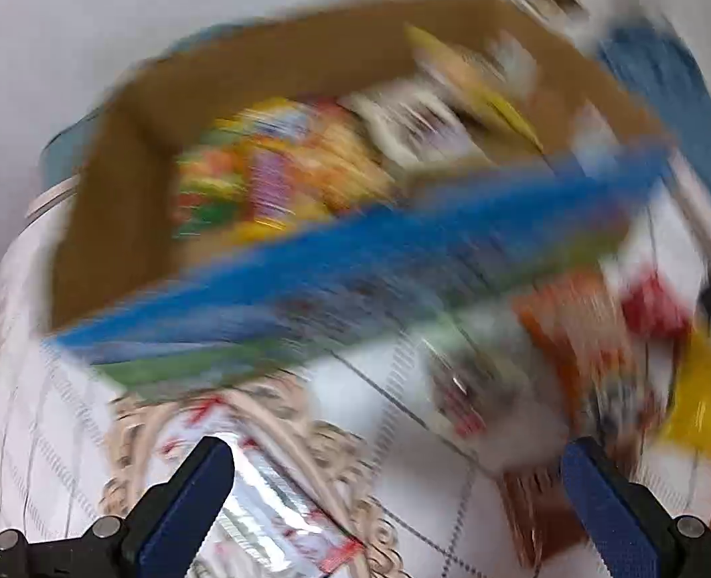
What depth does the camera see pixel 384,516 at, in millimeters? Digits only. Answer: 189
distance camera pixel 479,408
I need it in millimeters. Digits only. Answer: 203
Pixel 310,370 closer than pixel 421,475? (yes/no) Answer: No
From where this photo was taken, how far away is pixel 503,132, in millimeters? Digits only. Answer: 257
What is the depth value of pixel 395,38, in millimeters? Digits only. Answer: 285
